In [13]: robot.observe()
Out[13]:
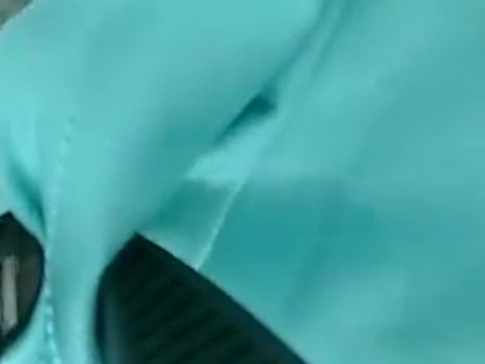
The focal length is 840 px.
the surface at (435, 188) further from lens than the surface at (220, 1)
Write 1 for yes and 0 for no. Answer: 1
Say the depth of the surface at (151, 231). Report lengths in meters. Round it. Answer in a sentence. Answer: It's 0.14 m away.
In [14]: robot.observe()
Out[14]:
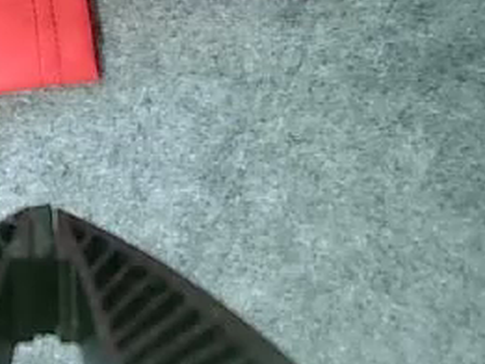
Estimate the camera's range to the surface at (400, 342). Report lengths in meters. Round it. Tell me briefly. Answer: Maybe 0.26 m.
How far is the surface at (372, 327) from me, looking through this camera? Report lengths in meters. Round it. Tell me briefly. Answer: 0.26 m from the camera.
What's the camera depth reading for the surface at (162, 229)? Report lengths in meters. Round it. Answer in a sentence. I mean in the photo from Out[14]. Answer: It's roughly 0.27 m from the lens.
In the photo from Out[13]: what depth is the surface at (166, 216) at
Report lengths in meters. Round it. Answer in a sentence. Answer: It's about 0.14 m away.
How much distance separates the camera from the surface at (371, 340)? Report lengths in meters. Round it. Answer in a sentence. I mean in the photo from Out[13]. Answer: I'd say 0.16 m.
